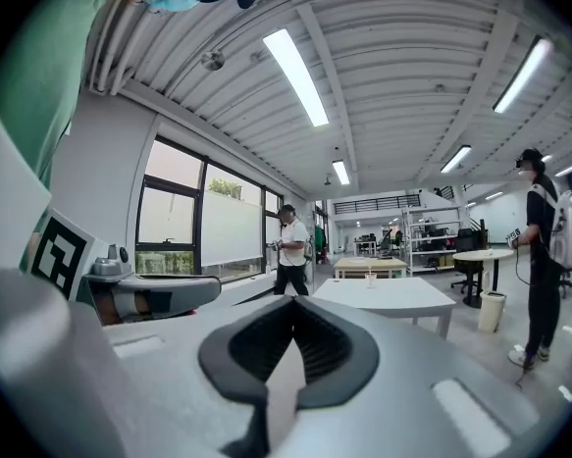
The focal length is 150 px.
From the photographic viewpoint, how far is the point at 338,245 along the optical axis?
18.597 feet

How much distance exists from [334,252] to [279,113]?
16.706 ft

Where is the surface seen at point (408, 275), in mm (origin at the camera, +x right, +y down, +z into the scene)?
(3361, 1320, 3259)

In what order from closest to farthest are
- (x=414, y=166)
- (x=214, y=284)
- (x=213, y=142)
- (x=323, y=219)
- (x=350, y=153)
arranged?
(x=214, y=284)
(x=213, y=142)
(x=350, y=153)
(x=414, y=166)
(x=323, y=219)

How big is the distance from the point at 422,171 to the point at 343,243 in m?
3.709

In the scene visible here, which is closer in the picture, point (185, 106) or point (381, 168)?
point (185, 106)

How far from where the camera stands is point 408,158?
2.519 m

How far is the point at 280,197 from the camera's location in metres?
4.369

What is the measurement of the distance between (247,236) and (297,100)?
2618 millimetres

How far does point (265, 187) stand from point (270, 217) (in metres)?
0.776

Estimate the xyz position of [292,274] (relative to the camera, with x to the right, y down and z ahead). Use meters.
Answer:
(0.091, 0.620, 1.987)

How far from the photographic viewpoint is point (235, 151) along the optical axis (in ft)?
7.628

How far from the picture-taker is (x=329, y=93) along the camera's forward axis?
134.9 centimetres

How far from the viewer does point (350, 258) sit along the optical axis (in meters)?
2.536

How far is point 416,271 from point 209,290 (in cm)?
469.9

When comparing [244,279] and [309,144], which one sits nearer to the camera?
[309,144]

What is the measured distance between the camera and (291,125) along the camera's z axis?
1953 mm

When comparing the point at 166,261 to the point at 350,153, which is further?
the point at 350,153

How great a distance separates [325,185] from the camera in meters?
4.517

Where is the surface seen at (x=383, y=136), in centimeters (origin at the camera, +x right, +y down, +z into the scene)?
(168.4, -161.0, 200.7)

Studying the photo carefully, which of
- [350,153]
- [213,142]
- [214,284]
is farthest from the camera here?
[350,153]

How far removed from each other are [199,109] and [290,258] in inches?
93.93

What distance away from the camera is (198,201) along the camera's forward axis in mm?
2095
